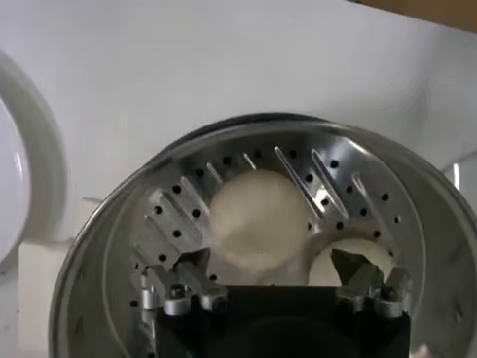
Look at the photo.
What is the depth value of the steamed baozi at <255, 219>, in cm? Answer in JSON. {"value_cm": 21.2}
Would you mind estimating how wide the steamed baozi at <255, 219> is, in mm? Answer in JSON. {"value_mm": 69}
